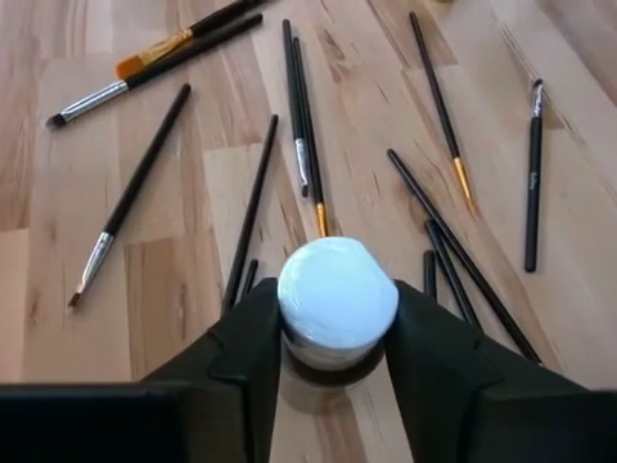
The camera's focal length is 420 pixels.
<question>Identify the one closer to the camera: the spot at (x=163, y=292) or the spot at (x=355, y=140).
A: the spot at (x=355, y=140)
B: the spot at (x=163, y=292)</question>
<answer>B</answer>
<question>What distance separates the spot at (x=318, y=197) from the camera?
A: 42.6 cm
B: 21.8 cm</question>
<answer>B</answer>
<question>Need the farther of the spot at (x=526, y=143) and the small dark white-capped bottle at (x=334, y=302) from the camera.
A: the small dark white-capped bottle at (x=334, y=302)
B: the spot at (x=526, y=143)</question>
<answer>B</answer>
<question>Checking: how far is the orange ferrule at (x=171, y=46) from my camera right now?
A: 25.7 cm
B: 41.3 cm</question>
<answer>A</answer>
